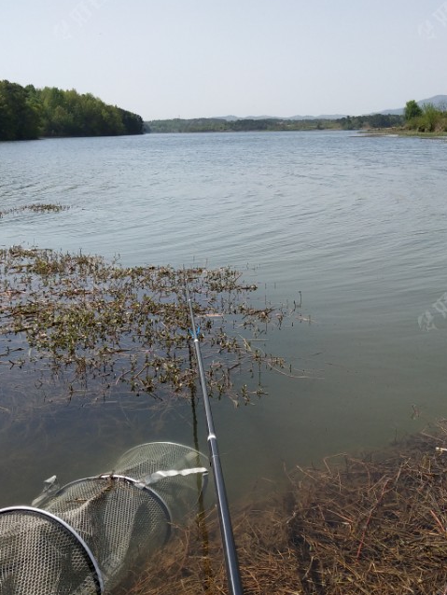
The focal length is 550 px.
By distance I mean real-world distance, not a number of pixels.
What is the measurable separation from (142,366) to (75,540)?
140 inches

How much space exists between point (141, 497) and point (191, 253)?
8944mm

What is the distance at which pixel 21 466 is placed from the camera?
489cm

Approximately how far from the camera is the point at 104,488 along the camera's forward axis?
383 cm

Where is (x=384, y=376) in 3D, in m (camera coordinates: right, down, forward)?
(1.86, 0.91, 6.32)

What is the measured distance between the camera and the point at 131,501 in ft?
12.5

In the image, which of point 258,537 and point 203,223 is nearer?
point 258,537

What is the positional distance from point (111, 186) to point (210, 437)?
23.7m

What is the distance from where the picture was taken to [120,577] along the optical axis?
3.52 metres

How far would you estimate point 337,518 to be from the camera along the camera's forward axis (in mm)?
4087

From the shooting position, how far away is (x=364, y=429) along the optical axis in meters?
5.32

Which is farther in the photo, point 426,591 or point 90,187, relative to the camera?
point 90,187

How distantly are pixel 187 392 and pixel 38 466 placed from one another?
1.72 metres

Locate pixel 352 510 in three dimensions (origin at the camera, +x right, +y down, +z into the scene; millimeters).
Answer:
(979, 1619, 4159)

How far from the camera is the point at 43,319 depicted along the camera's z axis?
805 centimetres

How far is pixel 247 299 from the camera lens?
8.98 metres

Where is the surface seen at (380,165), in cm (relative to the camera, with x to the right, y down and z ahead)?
(931, -783, 3244)

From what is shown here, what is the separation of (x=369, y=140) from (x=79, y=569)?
68263 mm

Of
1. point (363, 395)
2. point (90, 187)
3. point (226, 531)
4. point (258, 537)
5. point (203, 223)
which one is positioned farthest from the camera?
point (90, 187)

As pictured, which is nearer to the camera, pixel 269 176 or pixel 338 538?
pixel 338 538

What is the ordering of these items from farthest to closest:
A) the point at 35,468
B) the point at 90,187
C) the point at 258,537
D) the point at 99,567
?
the point at 90,187
the point at 35,468
the point at 258,537
the point at 99,567

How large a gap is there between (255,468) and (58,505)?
1.74 metres

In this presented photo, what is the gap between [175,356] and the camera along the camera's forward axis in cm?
682
